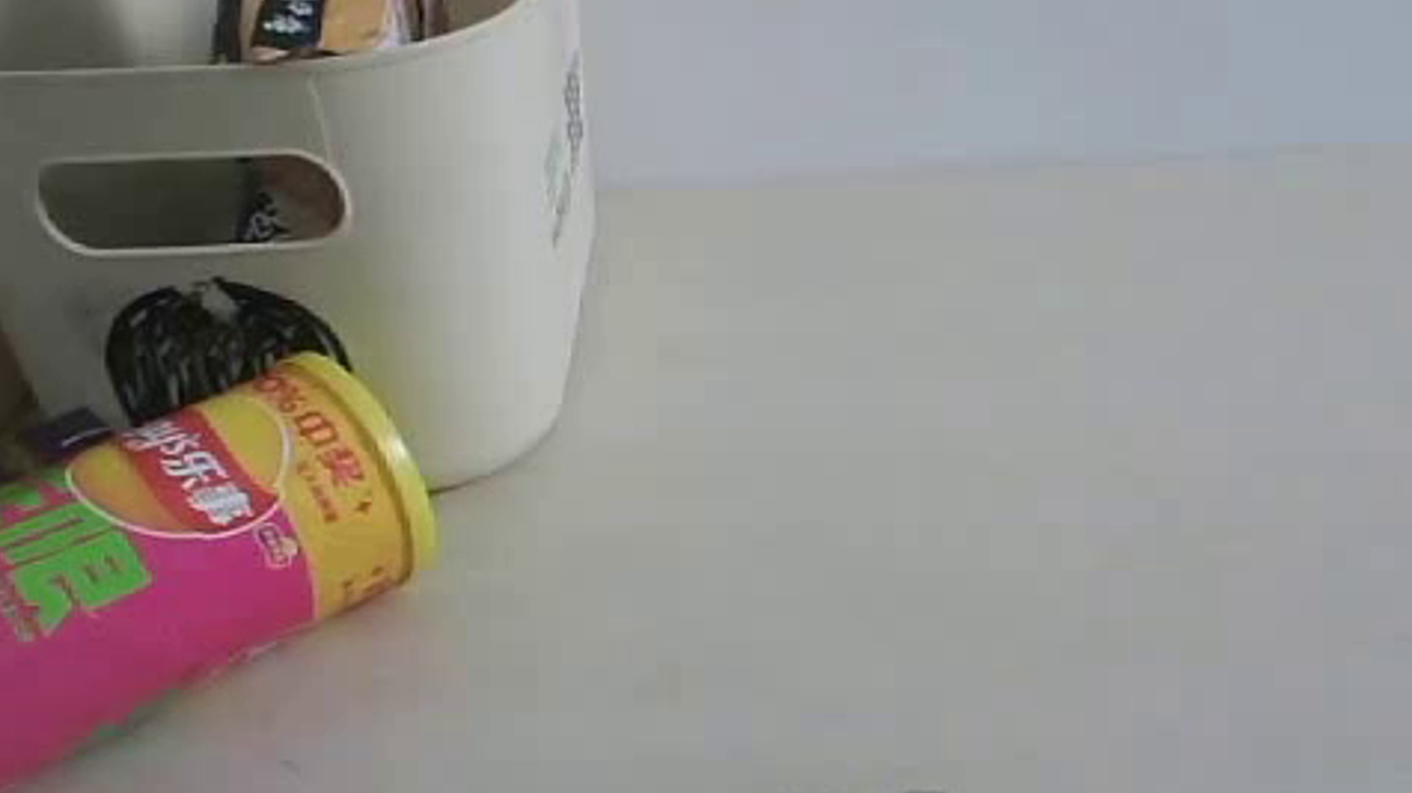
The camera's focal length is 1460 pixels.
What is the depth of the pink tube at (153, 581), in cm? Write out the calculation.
True span ≈ 6.2 cm
Opposite edges: (87, 449), (200, 675)
Apparent span = √((200 − 87)² + (675 − 449)²) = 253 px
Depth = focal length × true span / apparent span = 1460 × 6.2 / 253 = 35.8 cm
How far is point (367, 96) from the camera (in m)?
0.38
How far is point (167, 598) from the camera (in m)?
0.36
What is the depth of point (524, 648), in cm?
40.6
